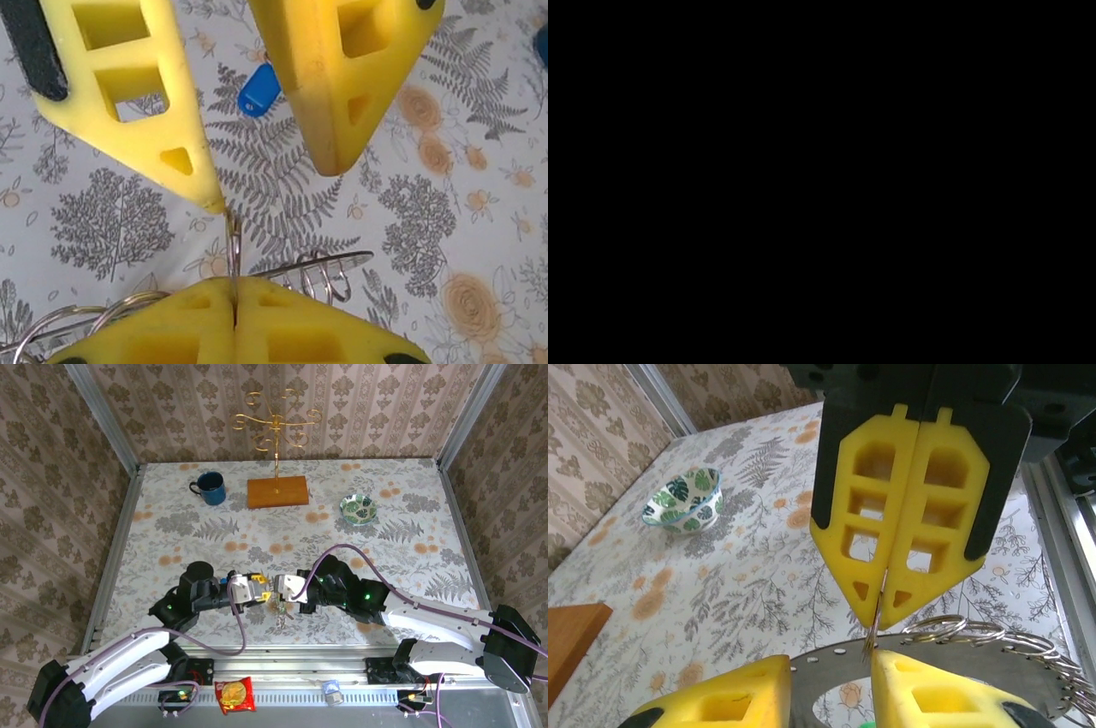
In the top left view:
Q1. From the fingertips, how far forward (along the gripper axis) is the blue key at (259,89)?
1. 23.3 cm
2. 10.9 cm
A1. 1. 23.3 cm

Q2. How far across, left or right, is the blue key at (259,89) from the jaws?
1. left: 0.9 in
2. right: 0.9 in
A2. 2. right: 0.9 in

